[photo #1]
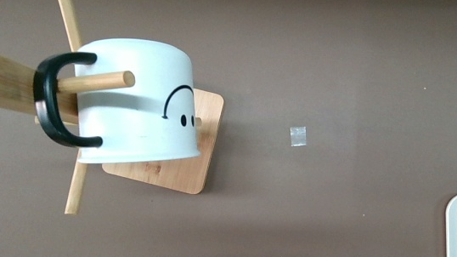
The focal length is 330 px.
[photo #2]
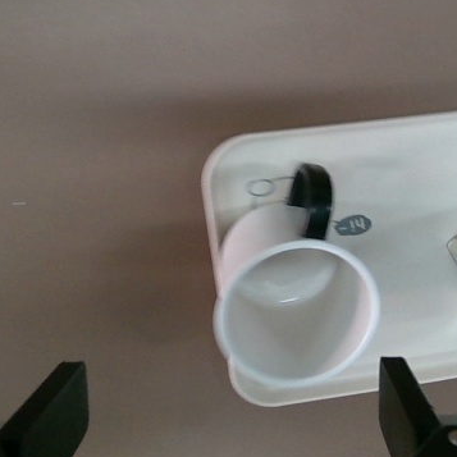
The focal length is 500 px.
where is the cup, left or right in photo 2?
right
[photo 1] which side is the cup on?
left
